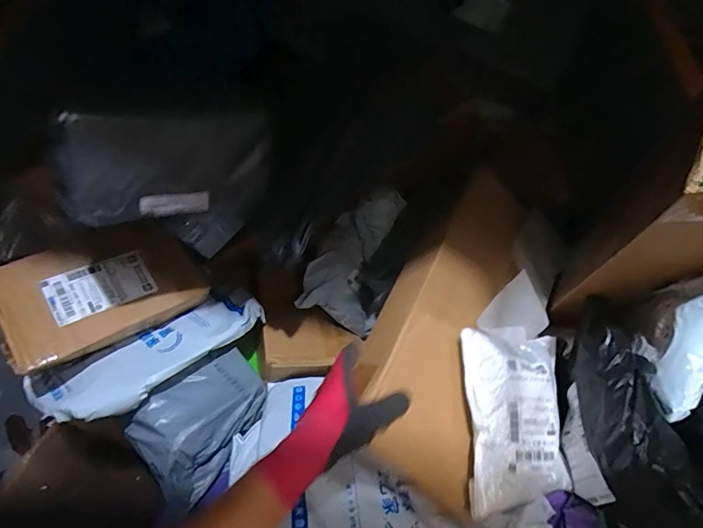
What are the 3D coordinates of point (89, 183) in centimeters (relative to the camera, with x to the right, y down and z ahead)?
(-28.4, -8.7, 47.4)

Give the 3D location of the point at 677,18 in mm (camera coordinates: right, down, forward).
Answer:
(572, -430, 768)

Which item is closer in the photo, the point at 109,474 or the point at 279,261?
the point at 279,261

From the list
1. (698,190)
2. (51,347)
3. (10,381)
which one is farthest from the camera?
(10,381)

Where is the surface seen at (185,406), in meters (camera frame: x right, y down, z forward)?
(-0.225, 0.193, 0.595)

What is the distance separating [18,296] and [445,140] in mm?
665

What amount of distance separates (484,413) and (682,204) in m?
0.29

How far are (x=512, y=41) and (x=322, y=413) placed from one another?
85.2cm

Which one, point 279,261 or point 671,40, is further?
point 671,40

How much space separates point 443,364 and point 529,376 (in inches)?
4.14

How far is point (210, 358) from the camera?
0.64 metres

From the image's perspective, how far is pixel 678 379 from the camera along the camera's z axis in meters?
0.45

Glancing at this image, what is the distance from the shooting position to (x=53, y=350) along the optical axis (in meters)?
0.56

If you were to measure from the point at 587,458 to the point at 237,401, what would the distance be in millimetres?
440

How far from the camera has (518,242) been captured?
64.5cm

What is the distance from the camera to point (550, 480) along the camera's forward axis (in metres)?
0.50

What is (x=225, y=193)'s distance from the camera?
21.69 inches

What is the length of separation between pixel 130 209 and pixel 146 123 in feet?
0.32

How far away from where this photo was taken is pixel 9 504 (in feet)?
2.16

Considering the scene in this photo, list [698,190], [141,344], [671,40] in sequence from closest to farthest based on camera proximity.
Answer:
[698,190] → [141,344] → [671,40]

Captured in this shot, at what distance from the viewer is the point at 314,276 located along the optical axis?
71.3 cm

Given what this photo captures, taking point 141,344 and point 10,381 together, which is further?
point 10,381

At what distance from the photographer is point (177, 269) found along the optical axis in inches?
33.44
